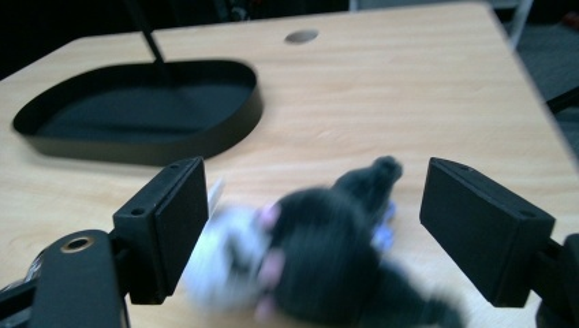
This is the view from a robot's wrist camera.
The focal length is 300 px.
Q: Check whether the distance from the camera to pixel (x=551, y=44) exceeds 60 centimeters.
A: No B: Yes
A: B
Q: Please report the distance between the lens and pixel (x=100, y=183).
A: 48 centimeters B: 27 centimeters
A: B
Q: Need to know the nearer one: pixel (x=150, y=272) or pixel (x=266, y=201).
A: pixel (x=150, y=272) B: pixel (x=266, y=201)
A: A
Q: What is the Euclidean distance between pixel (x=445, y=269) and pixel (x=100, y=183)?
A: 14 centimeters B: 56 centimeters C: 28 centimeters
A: C
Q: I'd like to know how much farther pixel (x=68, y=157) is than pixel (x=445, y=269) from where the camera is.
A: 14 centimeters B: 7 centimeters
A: A
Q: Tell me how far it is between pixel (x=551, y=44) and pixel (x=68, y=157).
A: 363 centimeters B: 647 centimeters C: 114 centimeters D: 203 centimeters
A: D
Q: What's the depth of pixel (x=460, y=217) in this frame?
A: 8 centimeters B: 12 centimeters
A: A
